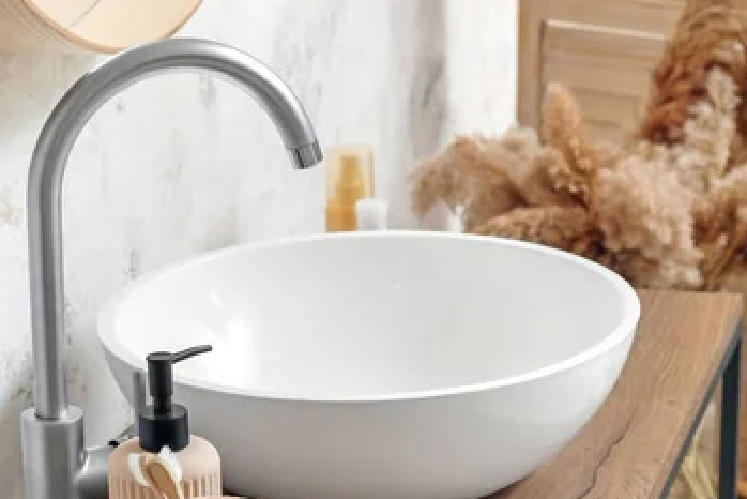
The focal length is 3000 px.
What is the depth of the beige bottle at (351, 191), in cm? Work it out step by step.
Endpoints: (349, 146), (348, 232)
Physical span ≈ 8.3 cm
Span in pixels = √((349 − 348)² + (232 − 146)²) = 86 px
Depth = focal length × physical span ÷ span in pixels = 3000 × 8.3 ÷ 86 = 289.5 cm
